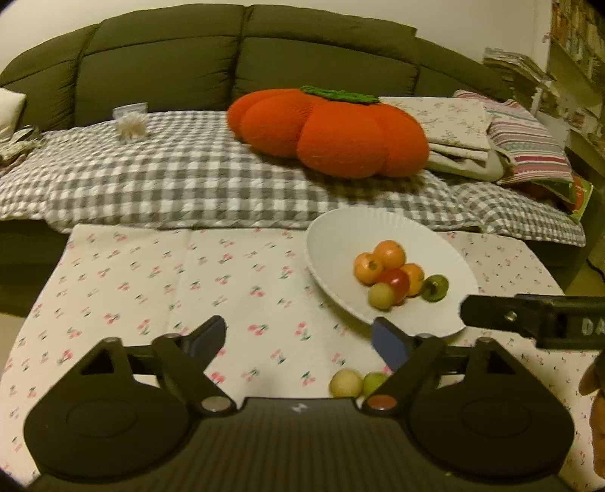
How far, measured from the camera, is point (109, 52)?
58.9cm

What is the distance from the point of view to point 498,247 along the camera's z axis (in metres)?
0.41

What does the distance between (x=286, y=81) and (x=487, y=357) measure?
0.87m

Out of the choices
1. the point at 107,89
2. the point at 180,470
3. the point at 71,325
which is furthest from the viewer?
the point at 107,89

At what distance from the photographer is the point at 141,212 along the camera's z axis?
1.095 ft

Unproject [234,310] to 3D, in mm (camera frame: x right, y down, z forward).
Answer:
(-63, 55, 267)

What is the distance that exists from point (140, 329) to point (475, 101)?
0.86 m

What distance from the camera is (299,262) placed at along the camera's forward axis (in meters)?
0.33

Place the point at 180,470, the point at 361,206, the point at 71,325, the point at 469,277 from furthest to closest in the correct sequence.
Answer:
the point at 361,206
the point at 469,277
the point at 71,325
the point at 180,470

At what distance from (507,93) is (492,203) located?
2.708ft

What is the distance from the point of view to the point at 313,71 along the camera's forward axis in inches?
28.56

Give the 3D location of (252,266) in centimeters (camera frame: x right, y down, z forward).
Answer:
(-5.2, 1.4, 31.8)

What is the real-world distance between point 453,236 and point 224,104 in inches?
28.85

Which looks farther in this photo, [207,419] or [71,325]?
[71,325]

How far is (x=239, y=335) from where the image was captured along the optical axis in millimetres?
247

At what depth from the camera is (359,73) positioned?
0.73 metres

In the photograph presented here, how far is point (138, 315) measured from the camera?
0.793 ft

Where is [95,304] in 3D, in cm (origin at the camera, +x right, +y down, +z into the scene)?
(-21.6, 5.3, 24.0)

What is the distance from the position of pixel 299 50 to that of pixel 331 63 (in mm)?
107

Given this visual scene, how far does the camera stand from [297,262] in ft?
1.07

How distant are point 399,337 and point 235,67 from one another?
901mm

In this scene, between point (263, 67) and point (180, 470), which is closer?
point (180, 470)

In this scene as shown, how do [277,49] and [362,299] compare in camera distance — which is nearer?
[362,299]
